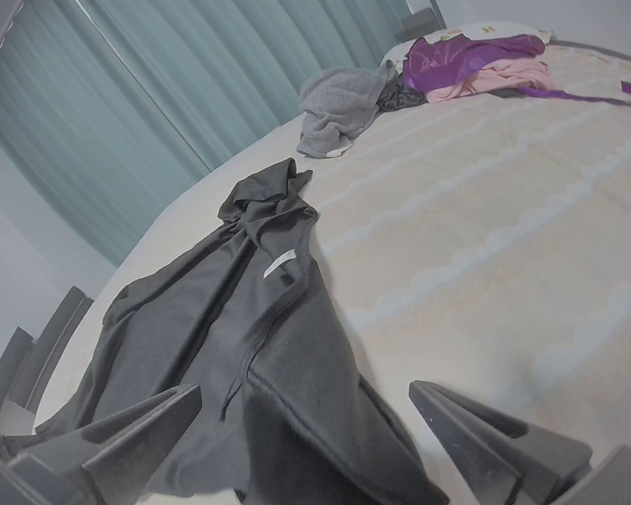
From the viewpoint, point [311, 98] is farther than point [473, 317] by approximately 282 millimeters.
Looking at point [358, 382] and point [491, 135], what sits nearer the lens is point [358, 382].
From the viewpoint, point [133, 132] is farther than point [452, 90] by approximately 926 millimeters.
